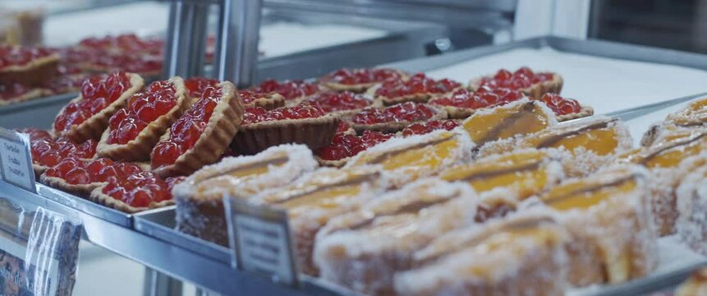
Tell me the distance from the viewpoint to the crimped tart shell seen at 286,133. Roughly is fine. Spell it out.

One thousand two hundred thirty-one millimetres.

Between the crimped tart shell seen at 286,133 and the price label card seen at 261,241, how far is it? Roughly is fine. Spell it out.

Two hundred ninety-one millimetres.

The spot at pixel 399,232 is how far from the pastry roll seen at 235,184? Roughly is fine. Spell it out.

One hundred sixty-eight millimetres.

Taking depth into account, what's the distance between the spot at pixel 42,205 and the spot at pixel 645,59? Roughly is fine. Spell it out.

Seven hundred twenty-eight millimetres.

